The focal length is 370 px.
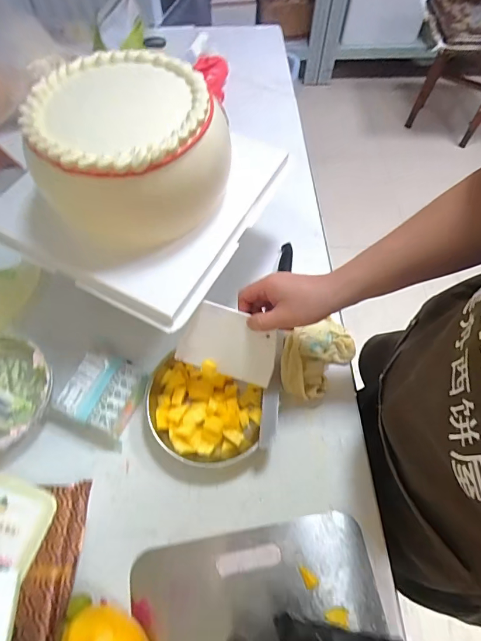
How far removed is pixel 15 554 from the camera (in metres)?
0.428

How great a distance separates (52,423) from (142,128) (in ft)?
1.456

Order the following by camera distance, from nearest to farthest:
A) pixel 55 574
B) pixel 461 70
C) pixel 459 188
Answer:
pixel 459 188
pixel 55 574
pixel 461 70

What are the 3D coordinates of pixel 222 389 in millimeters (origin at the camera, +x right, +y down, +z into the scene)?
(-27, 105, 566)

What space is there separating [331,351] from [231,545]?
0.994ft

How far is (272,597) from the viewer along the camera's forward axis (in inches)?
17.89

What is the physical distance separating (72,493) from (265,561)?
0.267 m

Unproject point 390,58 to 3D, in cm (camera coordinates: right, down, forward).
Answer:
(80.2, -140.5, 200.1)

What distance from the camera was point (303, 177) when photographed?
1.108m

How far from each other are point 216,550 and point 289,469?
0.139m

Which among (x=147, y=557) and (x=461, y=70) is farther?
(x=461, y=70)

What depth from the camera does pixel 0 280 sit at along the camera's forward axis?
0.631 metres

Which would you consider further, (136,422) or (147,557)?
(136,422)

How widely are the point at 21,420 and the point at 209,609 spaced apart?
36.3 centimetres

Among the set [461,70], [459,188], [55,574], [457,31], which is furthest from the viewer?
[461,70]

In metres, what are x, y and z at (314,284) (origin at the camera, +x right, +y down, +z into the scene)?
(0.089, -0.044, 0.450)

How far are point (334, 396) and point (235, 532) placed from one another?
23.2cm

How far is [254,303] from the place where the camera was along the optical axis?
1.630 feet

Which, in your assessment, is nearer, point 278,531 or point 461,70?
point 278,531

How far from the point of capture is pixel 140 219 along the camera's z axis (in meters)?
0.464

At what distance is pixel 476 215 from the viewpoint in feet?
1.289

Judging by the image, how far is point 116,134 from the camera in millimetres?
528

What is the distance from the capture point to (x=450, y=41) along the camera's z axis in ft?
5.033
